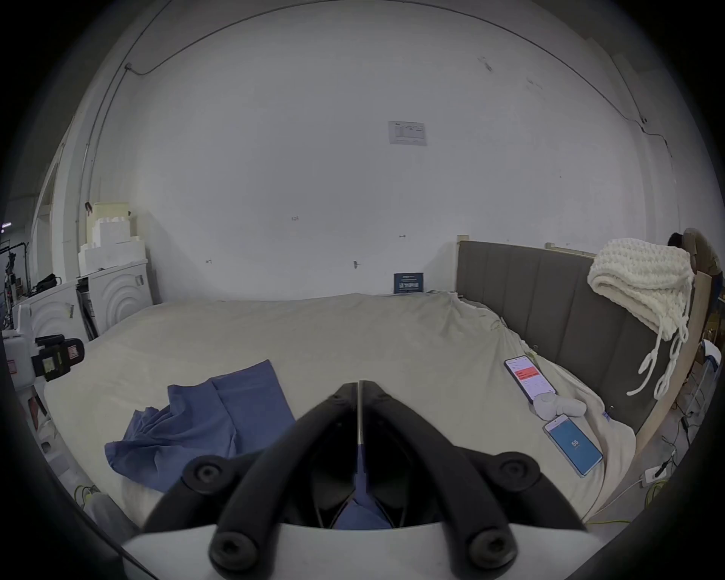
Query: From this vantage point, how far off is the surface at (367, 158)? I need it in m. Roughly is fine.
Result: 1.08m
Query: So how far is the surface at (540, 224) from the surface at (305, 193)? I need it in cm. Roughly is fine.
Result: 163cm
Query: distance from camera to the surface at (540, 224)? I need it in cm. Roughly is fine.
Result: 117cm
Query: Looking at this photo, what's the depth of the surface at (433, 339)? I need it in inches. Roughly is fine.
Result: 26in
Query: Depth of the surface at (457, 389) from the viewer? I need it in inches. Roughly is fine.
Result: 17in
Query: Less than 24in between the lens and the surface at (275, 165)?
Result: No
